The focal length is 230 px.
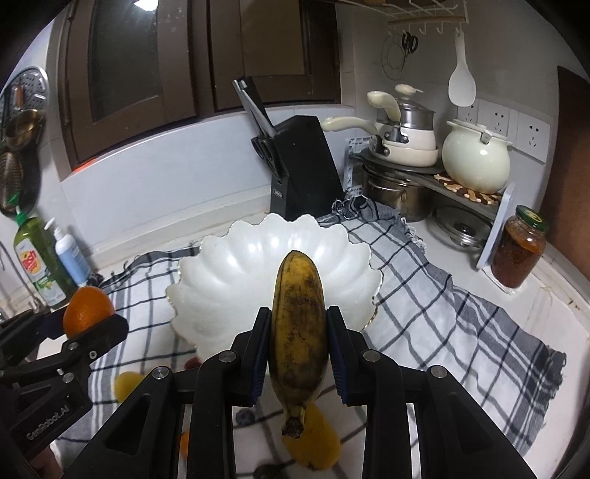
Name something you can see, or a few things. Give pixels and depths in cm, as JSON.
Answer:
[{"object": "cloth", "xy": [461, 324], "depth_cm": 26.2}, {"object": "banana", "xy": [298, 317], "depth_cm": 10.4}, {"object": "yellow fruit", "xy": [318, 446], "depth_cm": 14.8}]

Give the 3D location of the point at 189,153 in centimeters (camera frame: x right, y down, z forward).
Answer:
(-23.7, -21.9, 42.3)

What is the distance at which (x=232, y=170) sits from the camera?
0.490 meters

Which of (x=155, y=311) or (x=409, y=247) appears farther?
(x=409, y=247)

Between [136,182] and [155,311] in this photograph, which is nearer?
[155,311]

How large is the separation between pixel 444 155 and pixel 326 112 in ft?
1.040

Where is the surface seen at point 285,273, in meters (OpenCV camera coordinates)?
(-0.007, 0.011, 0.126)

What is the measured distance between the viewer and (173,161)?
1.359 ft

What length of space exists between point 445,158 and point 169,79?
1.993ft

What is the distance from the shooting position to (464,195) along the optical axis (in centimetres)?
32.6

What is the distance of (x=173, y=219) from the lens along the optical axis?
0.478 metres

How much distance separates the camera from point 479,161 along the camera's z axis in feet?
0.956

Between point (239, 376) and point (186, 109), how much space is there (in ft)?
1.696

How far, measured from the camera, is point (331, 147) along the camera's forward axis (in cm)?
51.2

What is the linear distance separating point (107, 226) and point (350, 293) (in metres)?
0.554

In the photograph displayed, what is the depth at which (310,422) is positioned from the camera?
172 mm

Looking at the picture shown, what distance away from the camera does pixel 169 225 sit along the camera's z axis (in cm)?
47.3

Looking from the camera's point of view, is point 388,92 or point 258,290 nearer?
point 258,290
